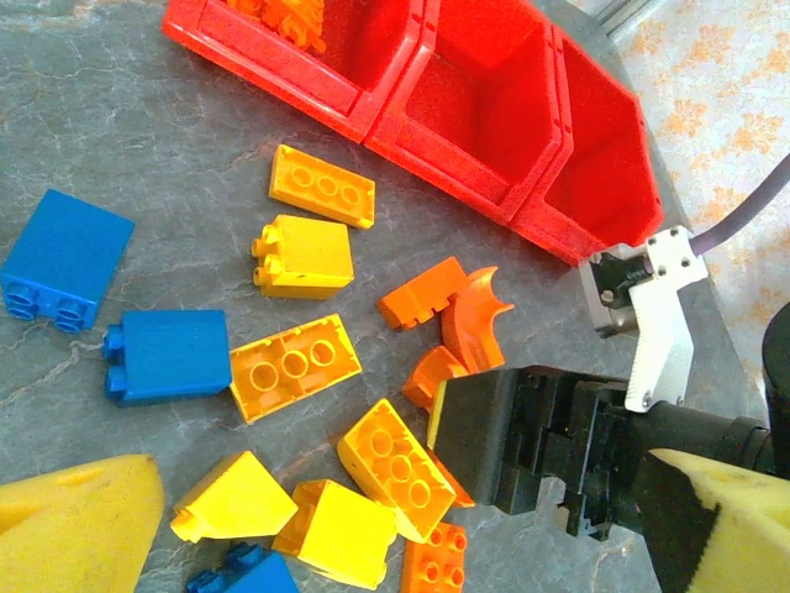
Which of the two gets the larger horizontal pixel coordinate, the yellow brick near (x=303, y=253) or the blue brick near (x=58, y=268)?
the yellow brick

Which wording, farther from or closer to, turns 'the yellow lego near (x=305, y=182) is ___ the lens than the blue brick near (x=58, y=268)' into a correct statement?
farther from

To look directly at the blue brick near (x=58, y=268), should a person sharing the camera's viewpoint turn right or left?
left

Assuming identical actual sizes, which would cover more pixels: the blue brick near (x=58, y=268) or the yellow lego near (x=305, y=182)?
the blue brick

